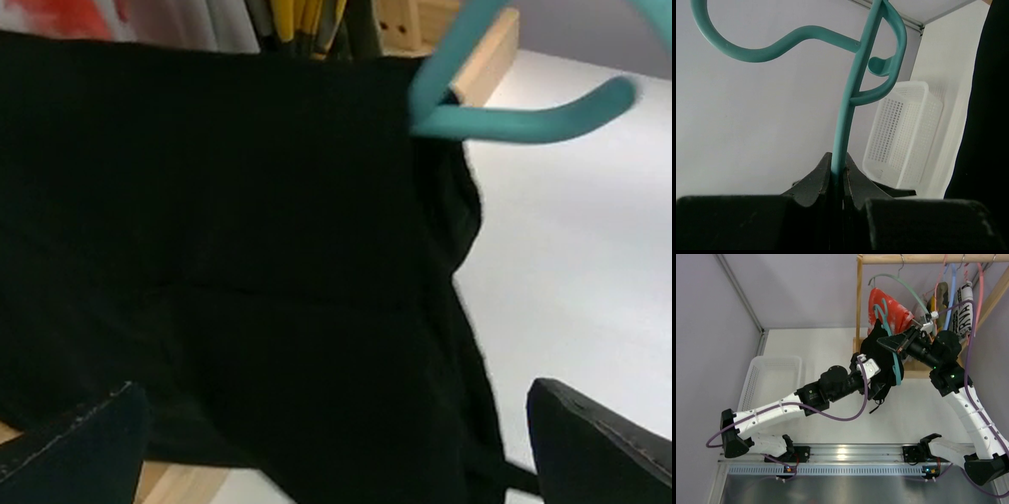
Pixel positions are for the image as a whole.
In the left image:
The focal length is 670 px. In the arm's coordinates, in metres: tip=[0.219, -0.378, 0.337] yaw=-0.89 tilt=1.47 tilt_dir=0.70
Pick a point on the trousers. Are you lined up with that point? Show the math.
Trousers: at (188, 243)
Spot straight below the gripper: (375, 485)
Offset right in the image ≈ -0.039 m
Offset up in the image ≈ 0.048 m
Image right, in the arm's axes = (cos(yaw), sin(yaw)) = (cos(-0.89), sin(-0.89)) = (0.629, -0.777)
Image up, in the arm's axes = (-sin(yaw), cos(yaw)) = (0.777, 0.629)
Move = offset right × image right + offset up × image up = -0.039 × (0.629, -0.777) + 0.048 × (0.777, 0.629) = (0.013, 0.060) m
New position = tip + move = (0.219, -0.378) + (0.013, 0.060) = (0.232, -0.318) m
Distance to move = √(0.013² + 0.060²) = 0.061 m
Lined up (within 0.02 m)? 0.061 ≥ 0.02, so no
